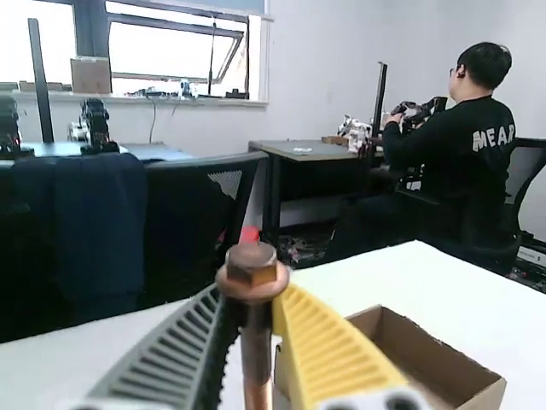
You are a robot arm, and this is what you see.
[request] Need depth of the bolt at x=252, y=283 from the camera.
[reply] I'd say 0.11m.
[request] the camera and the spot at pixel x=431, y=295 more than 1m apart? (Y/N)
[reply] N
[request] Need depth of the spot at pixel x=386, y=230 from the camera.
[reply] The depth is 1.75m.
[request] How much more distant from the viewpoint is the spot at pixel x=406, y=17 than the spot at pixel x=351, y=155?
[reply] I'd say 0.51m.
